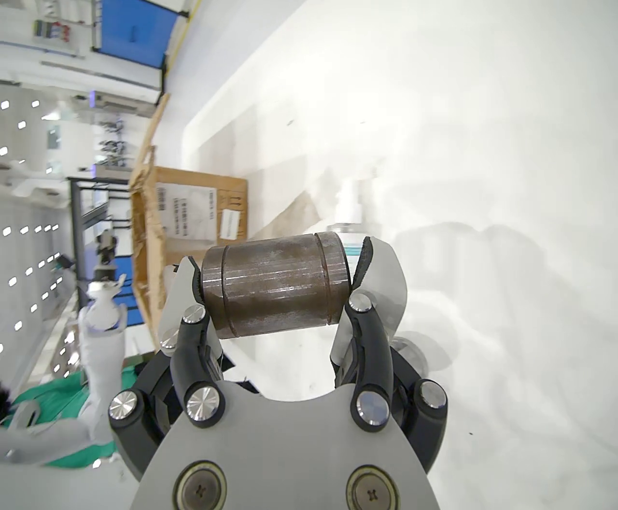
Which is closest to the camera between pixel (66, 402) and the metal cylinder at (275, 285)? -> The metal cylinder at (275, 285) is closer.
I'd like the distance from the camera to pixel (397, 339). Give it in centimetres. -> 20.3 cm from the camera.
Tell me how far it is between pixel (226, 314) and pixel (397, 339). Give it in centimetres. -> Around 16.5 cm, point to point.
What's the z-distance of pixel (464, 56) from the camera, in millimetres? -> Looks like 150 mm.
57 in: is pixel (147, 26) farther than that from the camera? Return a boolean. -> True
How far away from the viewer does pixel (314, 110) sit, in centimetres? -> Approximately 27.3 cm.
